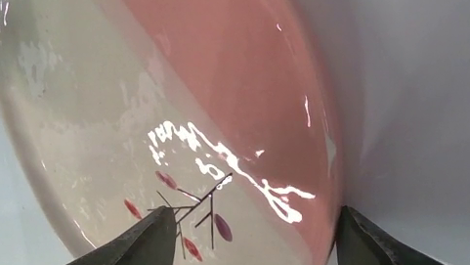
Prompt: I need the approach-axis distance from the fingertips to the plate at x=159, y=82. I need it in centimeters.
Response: Estimated 5.5 cm.

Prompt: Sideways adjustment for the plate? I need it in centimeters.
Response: I'd say 3.9 cm to the left.

